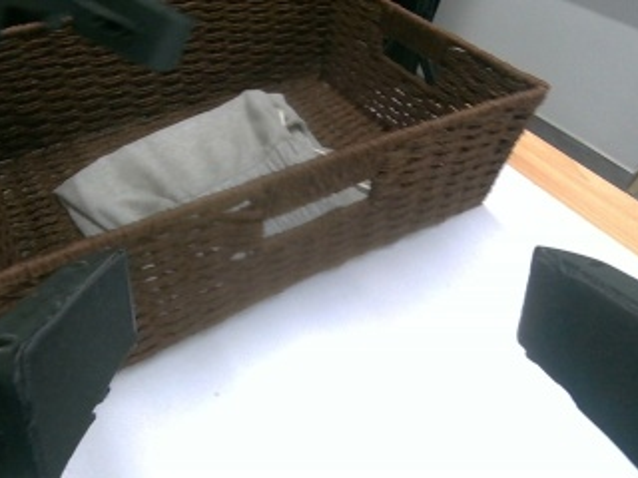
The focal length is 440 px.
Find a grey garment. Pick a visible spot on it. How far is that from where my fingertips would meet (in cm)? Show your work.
Where the fingertips would meet: pixel (312, 263), depth: about 11.2 cm
Grey garment: pixel (248, 138), depth: about 39.1 cm
Ahead = object depth - fingertip depth = 39.1 - 11.2 = 27.9 cm
Right of the fingertips: about -3.6 cm
Down from the fingertips: about -9.7 cm
Distance = sqrt(ahead^2 + right^2 + down^2) = sqrt(27.9^2 + (-3.6)^2 + (-9.7)^2) = 29.8 cm
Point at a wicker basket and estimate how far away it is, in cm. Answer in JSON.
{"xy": [36, 104], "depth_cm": 38.9}
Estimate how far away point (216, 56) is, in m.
0.445
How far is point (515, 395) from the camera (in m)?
0.278
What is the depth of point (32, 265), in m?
0.189
